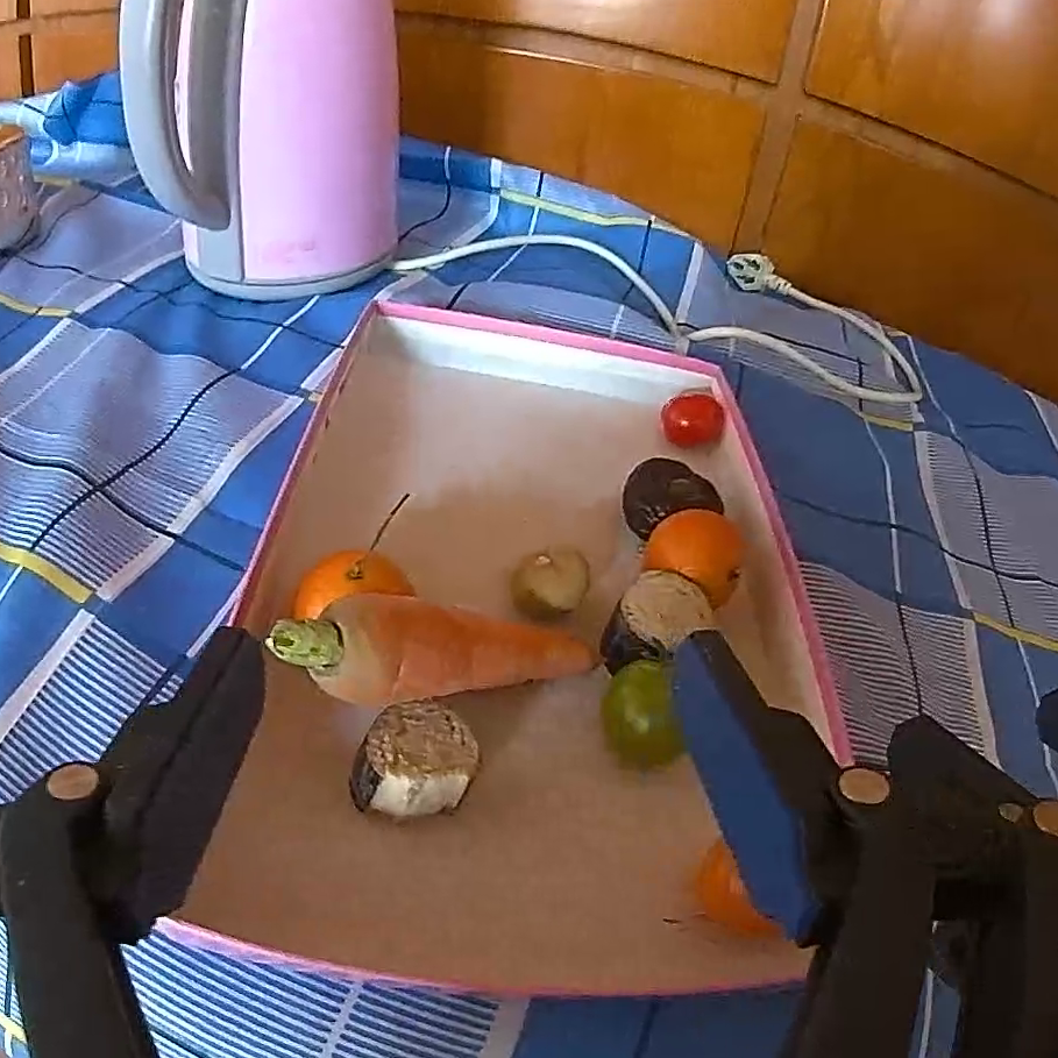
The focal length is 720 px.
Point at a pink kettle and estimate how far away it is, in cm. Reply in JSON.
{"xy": [275, 91], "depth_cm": 33.5}
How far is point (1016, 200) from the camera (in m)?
0.425
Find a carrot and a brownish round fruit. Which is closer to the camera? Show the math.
Carrot: pixel (461, 650), depth ≈ 18.7 cm
Brownish round fruit: pixel (551, 580), depth ≈ 23.7 cm
Comparison: 18.7 < 23.7
Closer to the camera: carrot
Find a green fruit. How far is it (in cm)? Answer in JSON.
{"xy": [638, 714], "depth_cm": 19.2}
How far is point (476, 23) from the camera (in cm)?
49.0
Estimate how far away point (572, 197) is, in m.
0.533
